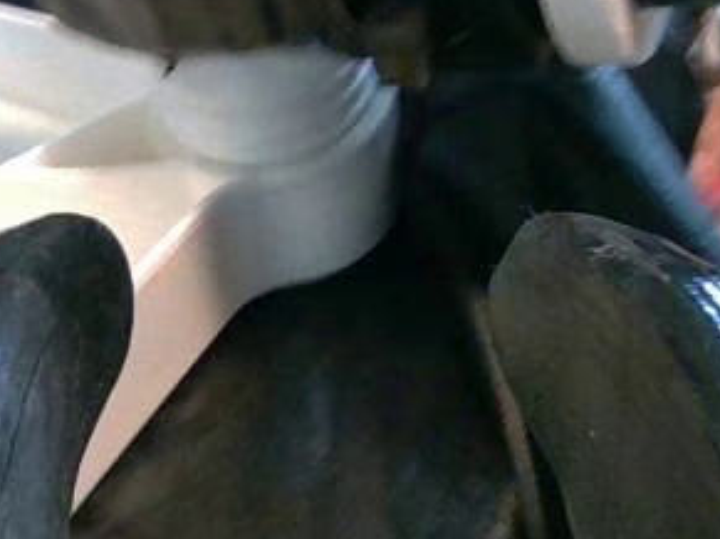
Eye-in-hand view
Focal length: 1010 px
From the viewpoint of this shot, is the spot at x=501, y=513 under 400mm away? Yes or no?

yes

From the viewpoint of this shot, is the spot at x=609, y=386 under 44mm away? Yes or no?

no

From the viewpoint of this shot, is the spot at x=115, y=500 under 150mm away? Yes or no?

no

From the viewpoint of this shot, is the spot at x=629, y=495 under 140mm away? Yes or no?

yes

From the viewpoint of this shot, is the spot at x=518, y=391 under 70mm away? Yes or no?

no

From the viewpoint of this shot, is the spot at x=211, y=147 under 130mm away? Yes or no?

no

